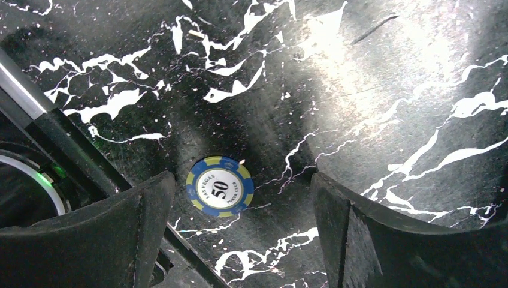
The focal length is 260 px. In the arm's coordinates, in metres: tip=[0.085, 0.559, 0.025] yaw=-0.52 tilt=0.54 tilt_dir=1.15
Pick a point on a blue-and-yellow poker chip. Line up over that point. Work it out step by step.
Blue-and-yellow poker chip: at (219, 186)
Spot straight below the gripper: (241, 175)
Gap right in the picture ≈ -0.013 m
Gap up in the picture ≈ -0.007 m
Picture right, in the arm's axes = (cos(yaw), sin(yaw)) = (cos(-0.52), sin(-0.52)) = (0.868, -0.497)
Picture up, in the arm's axes = (-sin(yaw), cos(yaw)) = (0.497, 0.868)
Move = gap right * picture right + gap up * picture up = -0.013 * (0.868, -0.497) + (-0.007) * (0.497, 0.868) = (-0.015, 0.000) m
Goal = tip + move = (0.085, 0.559) + (-0.015, 0.000) = (0.070, 0.559) m
Distance to move = sqrt((-0.015)^2 + 0.000^2) = 0.015 m
Lined up before the move (within 0.02 m)? 0.015 < 0.02, so yes
